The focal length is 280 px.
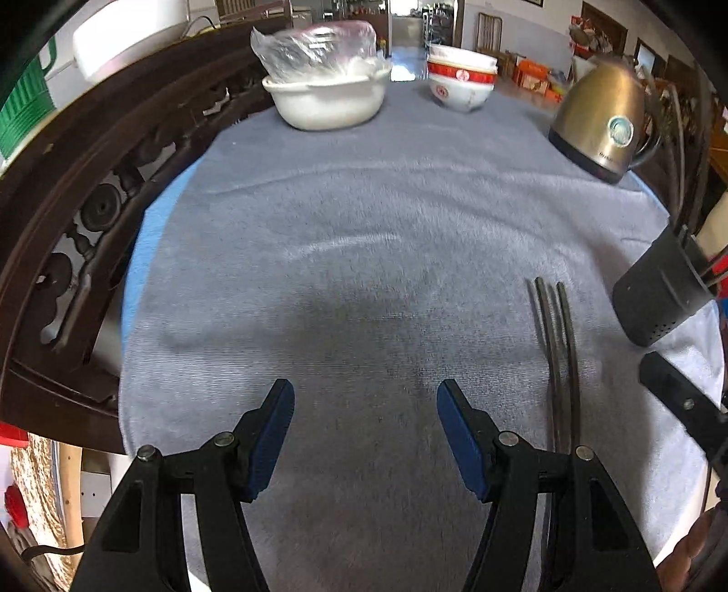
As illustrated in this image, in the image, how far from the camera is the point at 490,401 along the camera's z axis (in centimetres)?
15.6

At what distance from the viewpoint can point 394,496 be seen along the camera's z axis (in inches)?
5.22

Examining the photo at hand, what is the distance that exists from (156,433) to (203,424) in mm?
44

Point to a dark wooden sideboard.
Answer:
(91,182)

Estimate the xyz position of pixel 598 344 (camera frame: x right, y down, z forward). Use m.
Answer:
(0.192, 0.025, 0.168)

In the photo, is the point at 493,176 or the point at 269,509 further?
the point at 493,176

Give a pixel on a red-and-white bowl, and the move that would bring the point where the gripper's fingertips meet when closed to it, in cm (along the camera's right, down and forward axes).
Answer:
[459,82], offset (14.6, -38.2, 16.5)

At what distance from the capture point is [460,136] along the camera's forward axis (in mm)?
309

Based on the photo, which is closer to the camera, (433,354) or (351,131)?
(433,354)

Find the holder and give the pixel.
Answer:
[660, 291]

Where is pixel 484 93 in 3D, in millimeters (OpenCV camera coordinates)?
(193, -350, 312)

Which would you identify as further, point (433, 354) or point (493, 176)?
point (493, 176)

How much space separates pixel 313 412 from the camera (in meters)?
0.16

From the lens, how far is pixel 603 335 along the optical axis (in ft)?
0.56

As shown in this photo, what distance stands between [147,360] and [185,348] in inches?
1.63

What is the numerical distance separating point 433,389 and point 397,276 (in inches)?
3.35

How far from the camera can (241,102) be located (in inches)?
16.39

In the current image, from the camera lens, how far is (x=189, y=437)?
0.15 m

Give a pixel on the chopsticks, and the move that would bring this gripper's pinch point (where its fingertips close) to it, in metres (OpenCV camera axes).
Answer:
(552, 355), offset (0.135, -0.004, 0.034)

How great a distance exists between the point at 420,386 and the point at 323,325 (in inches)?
2.93

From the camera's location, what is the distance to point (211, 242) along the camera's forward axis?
0.23 m
